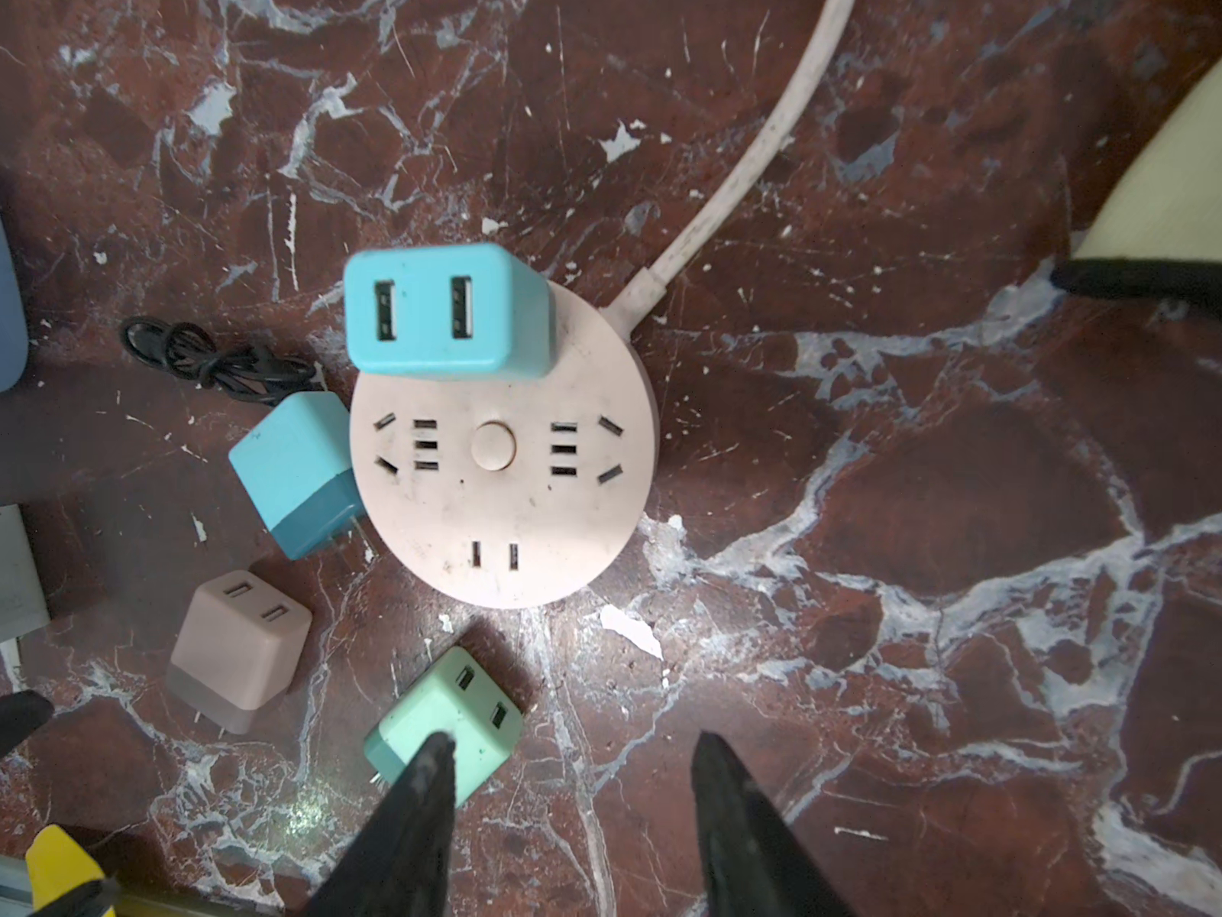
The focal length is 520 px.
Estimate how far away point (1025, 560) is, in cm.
16.4
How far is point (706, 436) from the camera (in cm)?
17.8
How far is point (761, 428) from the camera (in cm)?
17.4
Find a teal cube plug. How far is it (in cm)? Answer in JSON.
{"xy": [457, 701], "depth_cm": 18.4}
